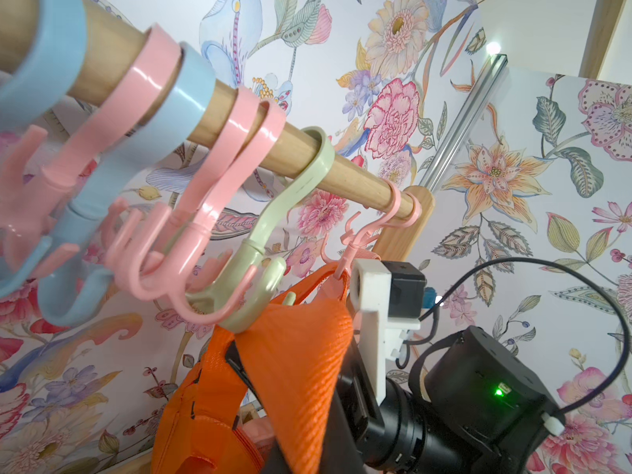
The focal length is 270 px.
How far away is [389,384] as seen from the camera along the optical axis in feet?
0.706

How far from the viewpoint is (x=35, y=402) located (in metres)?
0.328

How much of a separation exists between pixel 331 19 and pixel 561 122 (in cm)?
55.7

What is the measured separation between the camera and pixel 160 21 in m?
0.227

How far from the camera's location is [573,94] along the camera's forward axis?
55.7 centimetres

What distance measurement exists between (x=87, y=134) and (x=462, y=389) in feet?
0.834

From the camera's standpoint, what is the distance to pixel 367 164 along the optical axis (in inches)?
21.00

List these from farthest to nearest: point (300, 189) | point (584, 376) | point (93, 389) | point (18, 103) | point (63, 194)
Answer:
point (584, 376) → point (93, 389) → point (300, 189) → point (63, 194) → point (18, 103)

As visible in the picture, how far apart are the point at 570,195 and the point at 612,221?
0.078m

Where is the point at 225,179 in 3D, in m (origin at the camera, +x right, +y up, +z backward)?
(-0.041, 0.024, -0.119)

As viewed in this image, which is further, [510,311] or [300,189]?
[510,311]

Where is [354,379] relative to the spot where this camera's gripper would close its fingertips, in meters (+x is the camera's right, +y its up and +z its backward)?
(0.028, -0.049, -0.100)

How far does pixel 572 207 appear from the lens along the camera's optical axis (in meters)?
0.546

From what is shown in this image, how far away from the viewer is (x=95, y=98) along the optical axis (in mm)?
80

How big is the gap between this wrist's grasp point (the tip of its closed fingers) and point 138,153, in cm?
10.1

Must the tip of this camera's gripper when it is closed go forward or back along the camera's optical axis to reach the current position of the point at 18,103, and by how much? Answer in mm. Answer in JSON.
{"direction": "back", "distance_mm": 29}

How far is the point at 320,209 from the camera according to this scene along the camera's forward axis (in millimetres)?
511

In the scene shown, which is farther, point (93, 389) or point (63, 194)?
point (93, 389)

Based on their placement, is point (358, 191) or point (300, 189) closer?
point (300, 189)

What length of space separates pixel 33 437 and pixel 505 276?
2.798 feet

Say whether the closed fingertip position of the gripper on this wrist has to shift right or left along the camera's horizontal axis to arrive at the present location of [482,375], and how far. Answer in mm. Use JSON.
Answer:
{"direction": "right", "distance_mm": 118}

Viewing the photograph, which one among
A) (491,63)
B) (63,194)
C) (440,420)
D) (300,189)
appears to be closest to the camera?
(63,194)

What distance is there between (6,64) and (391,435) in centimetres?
24.5

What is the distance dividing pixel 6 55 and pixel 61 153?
0.147ft

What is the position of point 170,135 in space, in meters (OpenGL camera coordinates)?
(-0.053, 0.035, -0.096)

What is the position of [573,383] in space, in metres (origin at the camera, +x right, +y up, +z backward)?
(0.502, -0.267, -0.526)

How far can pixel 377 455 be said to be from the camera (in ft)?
0.599
